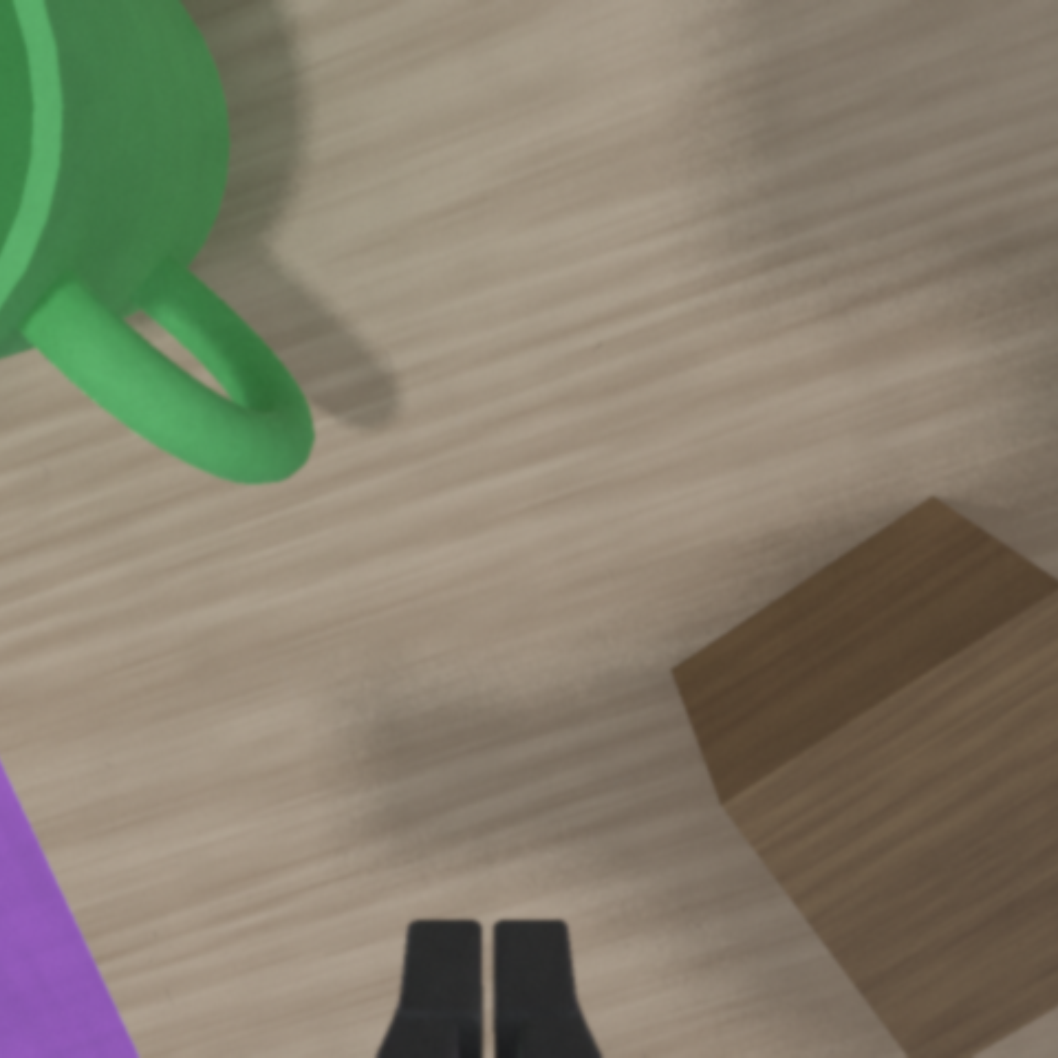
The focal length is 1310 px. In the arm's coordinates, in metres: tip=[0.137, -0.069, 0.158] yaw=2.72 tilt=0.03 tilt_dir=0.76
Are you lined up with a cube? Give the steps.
Cube: at (955, 783)
Where the gripper would land: (492, 635)
Gap right in the image ≈ 0.067 m
Gap up in the image ≈ -0.003 m
Image right, in the arm's axes = (cos(yaw), sin(yaw)) = (cos(2.72), sin(2.72)) = (-0.912, 0.409)
Image up, in the arm's axes = (-sin(yaw), cos(yaw)) = (-0.409, -0.912)
Move = gap right × image right + gap up × image up = 0.067 × (-0.912, 0.409) + (-0.003) × (-0.409, -0.912) = (-0.060, 0.030) m
Target = tip + move = (0.137, -0.069) + (-0.060, 0.030) = (0.077, -0.039) m
Distance to move = √((-0.060)² + 0.030²) = 0.067 m
Lined up (within 0.02 m)? 0.067 ≥ 0.02, so no
